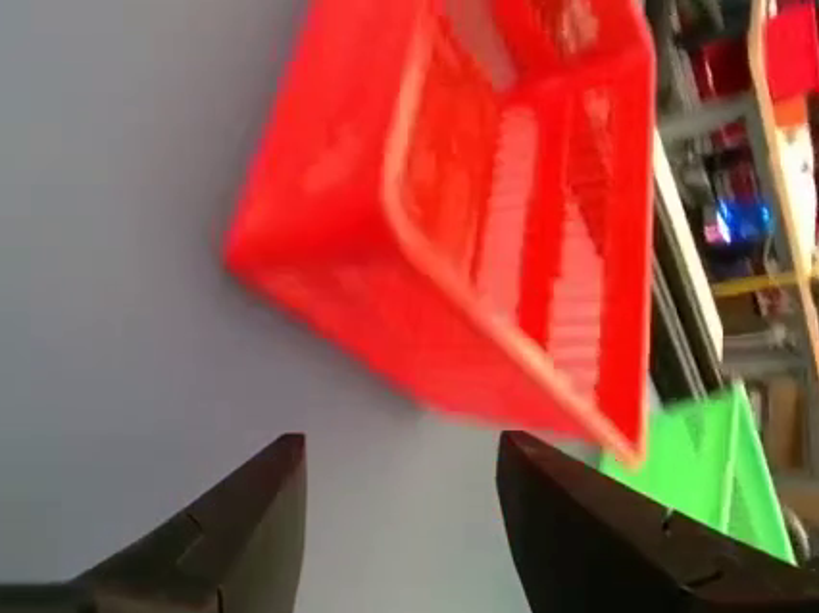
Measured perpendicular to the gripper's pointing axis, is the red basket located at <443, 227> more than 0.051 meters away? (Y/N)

N

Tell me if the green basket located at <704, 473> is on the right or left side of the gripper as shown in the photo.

Right

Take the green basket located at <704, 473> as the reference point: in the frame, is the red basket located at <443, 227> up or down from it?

Up

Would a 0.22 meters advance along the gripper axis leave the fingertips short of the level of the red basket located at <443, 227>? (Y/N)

N

